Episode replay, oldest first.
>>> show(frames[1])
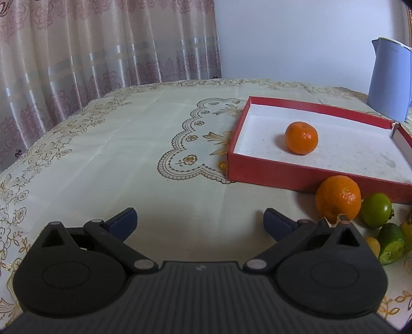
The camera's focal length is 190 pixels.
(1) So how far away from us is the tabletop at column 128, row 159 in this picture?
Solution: 24.7 cm
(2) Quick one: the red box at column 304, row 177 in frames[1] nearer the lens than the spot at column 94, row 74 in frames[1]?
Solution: yes
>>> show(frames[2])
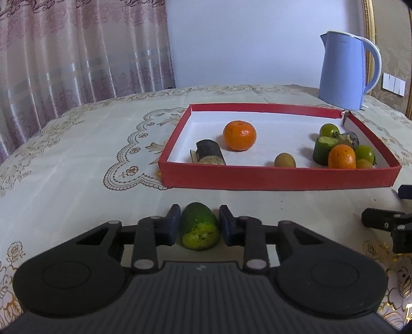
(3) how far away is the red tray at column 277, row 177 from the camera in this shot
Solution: 17.5 cm
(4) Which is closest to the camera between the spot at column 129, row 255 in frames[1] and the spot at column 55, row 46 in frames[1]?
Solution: the spot at column 129, row 255 in frames[1]
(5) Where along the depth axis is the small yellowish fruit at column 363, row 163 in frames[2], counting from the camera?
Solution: 17.0 cm
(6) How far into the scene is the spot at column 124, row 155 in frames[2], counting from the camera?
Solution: 27.0 cm
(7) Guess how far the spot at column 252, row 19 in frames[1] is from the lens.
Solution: 89.4 cm
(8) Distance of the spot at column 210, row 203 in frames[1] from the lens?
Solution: 17.4 cm
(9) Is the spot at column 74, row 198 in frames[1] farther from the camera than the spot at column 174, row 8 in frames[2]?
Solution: no
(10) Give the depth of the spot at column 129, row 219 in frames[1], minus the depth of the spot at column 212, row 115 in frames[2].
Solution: -21.6 cm
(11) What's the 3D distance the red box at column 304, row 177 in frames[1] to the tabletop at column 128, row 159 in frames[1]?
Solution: 21.1 cm
